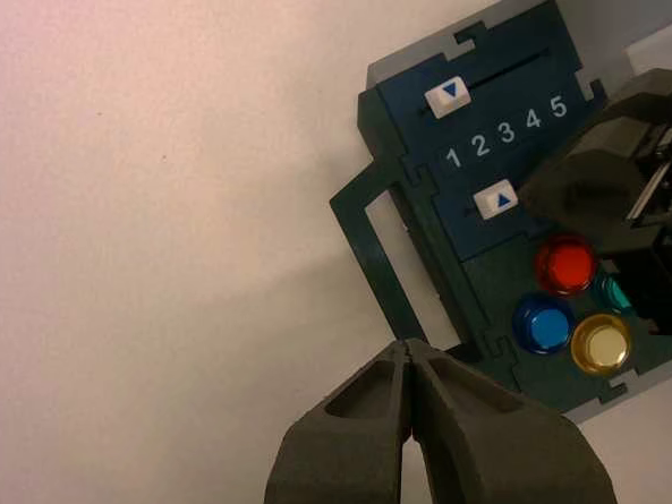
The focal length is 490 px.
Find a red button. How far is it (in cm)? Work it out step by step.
Position in the image: (564, 257)
Opposite edges: (537, 255), (593, 274)
Size in the image = sqrt((593 - 537)^2 + (274 - 255)^2) = 59 px
True size ≈ 2.9 cm
Depth = focal length * true size / size in the image = 490 * 2.9 / 59 = 24.1 cm
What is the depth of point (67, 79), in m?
0.318
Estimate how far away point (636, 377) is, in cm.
26.5
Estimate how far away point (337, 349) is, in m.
0.343
